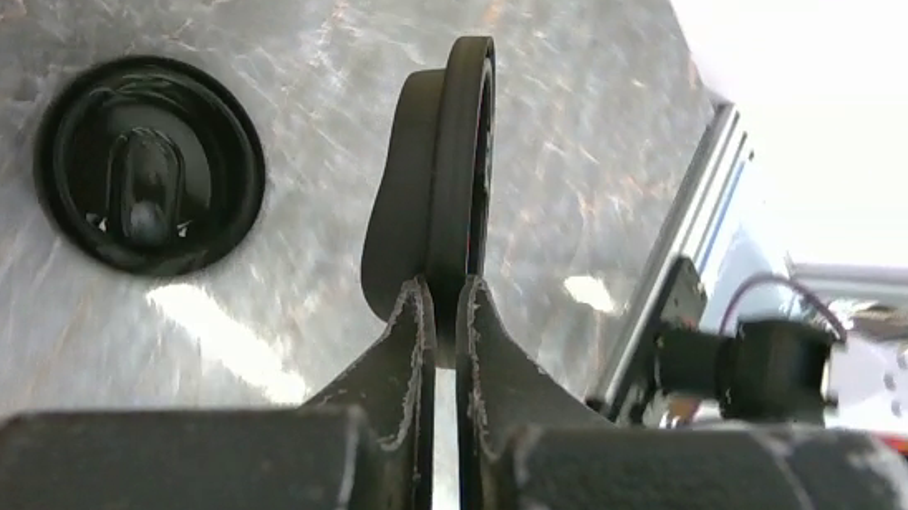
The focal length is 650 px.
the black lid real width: 8.7 centimeters
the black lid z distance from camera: 27.0 centimeters
